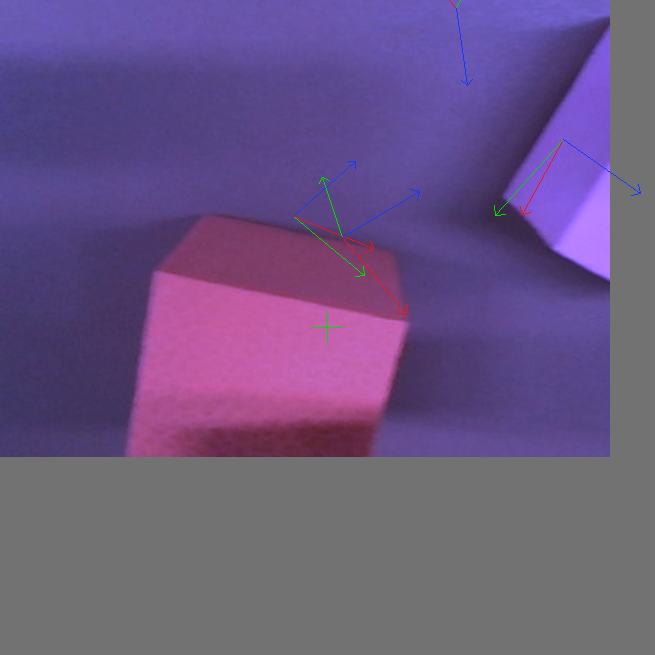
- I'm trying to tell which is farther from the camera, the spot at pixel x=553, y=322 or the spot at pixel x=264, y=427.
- The spot at pixel x=553, y=322 is the more distant one.
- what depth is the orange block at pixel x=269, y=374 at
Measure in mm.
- 159 mm or so.
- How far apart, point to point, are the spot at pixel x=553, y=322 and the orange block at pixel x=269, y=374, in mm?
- Approximately 109 mm.
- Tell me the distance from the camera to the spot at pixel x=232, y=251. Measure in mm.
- I'd estimate 183 mm.
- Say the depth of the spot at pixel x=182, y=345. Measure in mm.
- Depth: 159 mm.
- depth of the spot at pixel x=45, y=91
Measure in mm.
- Maybe 212 mm.
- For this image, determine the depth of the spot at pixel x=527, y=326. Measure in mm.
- Approximately 221 mm.
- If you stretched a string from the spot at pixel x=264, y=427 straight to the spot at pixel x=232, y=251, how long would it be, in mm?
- The distance is about 46 mm.
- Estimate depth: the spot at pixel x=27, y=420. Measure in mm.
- The camera is 240 mm from the spot at pixel x=27, y=420.
